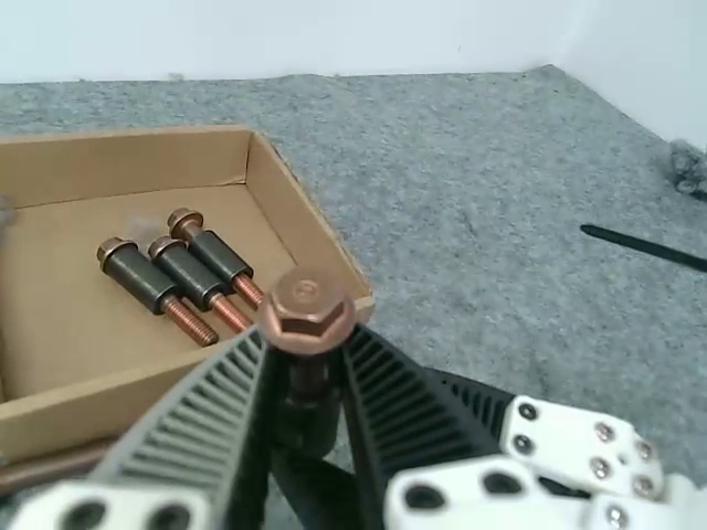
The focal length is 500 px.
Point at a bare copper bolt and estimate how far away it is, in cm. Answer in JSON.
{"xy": [185, 221], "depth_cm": 28.1}
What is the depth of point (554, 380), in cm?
27.4
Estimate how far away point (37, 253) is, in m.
0.259
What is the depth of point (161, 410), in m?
0.091
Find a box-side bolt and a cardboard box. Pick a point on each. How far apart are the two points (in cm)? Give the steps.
Box-side bolt: pixel (122, 260), depth ≈ 25.0 cm
Cardboard box: pixel (86, 358), depth ≈ 22.3 cm
Difference across the image ≈ 4.4 cm
Depth difference = 25.0 - 22.3 = 2.7 cm
Straight-line distance = √(difference across the image² + depth difference²) = √(4.4² + 2.7²) = 5.2 cm
